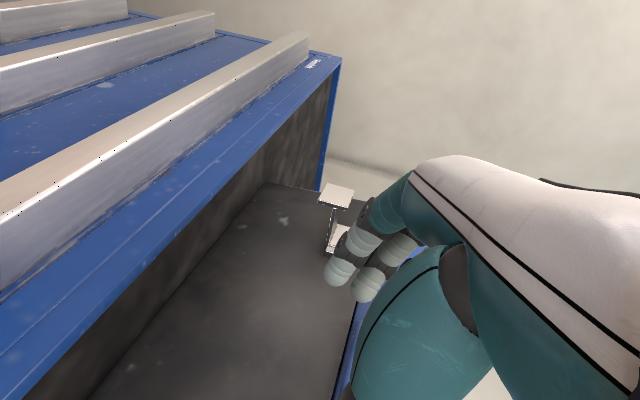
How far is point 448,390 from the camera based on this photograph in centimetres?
8.7

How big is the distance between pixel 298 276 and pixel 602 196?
241 mm

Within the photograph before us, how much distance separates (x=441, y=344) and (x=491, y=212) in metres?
0.030

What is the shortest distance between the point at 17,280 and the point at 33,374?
0.054 metres

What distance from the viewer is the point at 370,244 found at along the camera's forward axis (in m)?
0.184

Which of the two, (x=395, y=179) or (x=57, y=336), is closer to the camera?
(x=57, y=336)

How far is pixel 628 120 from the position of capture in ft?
3.372

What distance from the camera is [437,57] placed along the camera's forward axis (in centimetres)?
107.0

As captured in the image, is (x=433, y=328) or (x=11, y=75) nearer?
(x=433, y=328)

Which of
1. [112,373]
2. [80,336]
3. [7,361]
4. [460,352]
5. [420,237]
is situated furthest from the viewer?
[112,373]

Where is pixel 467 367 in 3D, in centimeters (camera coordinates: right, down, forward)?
(3.1, 3.6, 8.4)

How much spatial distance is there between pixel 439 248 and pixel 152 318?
21.7 cm

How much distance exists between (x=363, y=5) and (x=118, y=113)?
0.889 metres

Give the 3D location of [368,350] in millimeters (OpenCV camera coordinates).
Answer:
(12, 36, 95)

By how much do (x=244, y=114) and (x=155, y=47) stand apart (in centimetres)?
18.0

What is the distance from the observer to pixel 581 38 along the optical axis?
96.3 centimetres

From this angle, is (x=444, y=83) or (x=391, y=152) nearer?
(x=444, y=83)

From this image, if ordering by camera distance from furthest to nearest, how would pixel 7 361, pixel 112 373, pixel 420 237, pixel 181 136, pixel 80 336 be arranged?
pixel 181 136 → pixel 112 373 → pixel 80 336 → pixel 7 361 → pixel 420 237

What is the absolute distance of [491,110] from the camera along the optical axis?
1104 millimetres

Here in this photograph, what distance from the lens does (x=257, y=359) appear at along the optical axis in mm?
233

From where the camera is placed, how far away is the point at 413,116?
1171 millimetres

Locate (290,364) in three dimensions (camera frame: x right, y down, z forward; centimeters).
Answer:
(-1.7, 9.7, 23.2)

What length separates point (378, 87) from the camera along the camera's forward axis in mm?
1154
